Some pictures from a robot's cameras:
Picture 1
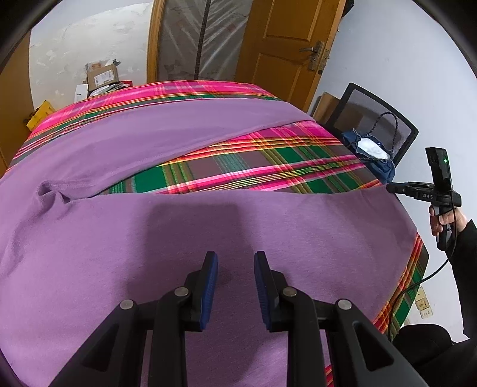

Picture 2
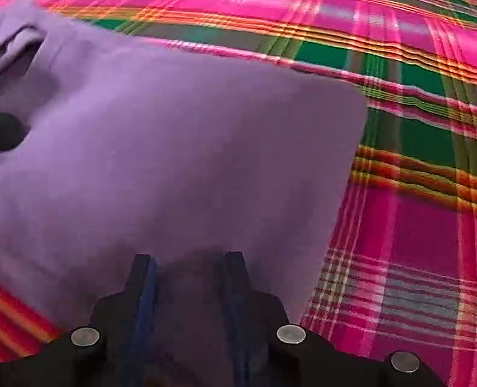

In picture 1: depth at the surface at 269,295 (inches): 3
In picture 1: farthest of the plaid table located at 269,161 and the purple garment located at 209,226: plaid table
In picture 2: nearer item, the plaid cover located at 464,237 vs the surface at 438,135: plaid cover located at 464,237
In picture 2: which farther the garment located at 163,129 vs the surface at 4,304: garment located at 163,129
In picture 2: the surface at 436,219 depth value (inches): 6
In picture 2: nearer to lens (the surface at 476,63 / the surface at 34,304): surface at 34,304
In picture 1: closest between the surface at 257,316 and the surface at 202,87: surface at 257,316
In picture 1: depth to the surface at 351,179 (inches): 11
